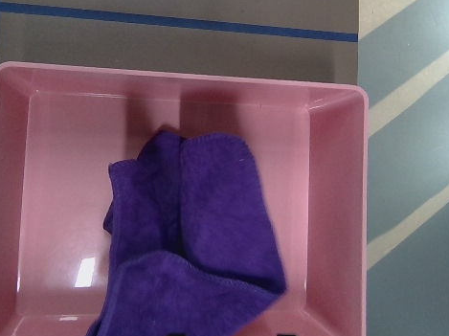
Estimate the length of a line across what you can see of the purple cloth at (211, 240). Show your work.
True span ≈ 15.1 cm
Endpoints: (112, 240), (275, 240)
Apparent span = 275 - 112 = 163 px
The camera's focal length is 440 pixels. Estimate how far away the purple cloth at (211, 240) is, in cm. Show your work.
Distance from the camera = focal length × true span / apparent span = 440 × 15.1 / 163 = 40.8 cm
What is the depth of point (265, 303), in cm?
39.6
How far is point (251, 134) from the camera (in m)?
0.482
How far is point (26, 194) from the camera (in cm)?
43.8
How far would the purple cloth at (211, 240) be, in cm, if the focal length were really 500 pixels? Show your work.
Distance from the camera = focal length × true span / apparent span = 500 × 15.1 / 163 = 46.3 cm
